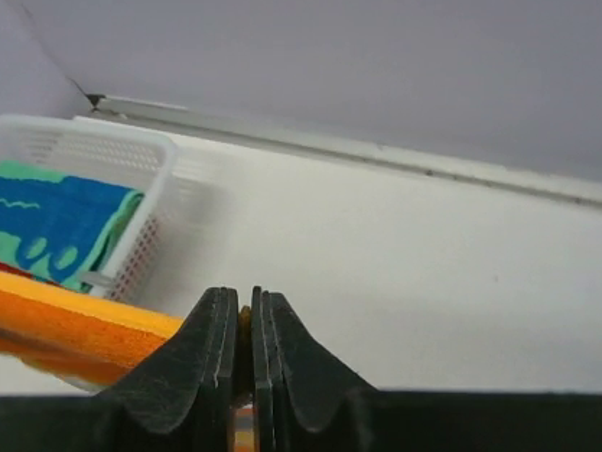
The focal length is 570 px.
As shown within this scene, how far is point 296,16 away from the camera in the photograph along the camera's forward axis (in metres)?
0.550

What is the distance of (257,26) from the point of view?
1.926 ft

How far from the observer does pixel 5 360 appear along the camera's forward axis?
0.653 m

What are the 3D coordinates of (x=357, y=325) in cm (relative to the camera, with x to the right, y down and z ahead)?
(5.3, 9.5, 55.4)

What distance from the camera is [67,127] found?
70.9 centimetres

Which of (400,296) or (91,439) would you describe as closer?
(91,439)

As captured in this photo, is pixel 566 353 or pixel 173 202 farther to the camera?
pixel 173 202

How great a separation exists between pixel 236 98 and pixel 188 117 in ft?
0.365

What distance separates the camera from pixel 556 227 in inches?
21.74

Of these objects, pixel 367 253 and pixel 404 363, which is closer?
pixel 404 363

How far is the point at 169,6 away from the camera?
62.1 centimetres

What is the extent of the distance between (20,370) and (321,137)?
455 millimetres

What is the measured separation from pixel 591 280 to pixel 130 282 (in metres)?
0.452

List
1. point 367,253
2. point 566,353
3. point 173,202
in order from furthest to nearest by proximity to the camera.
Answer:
point 173,202 > point 367,253 > point 566,353

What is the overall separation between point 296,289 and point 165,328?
44.4 cm

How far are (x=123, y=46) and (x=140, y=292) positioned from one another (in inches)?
13.18

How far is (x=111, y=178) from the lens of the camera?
70.3cm

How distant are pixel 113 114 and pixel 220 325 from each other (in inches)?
34.02

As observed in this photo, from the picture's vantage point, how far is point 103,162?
0.708m

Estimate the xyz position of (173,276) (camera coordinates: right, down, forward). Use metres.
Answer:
(-0.147, 0.058, 0.648)

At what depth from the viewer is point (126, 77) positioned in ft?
2.666

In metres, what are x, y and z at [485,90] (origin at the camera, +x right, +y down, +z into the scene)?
(0.167, -0.124, 0.532)

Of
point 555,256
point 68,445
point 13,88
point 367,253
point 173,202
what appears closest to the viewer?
point 68,445
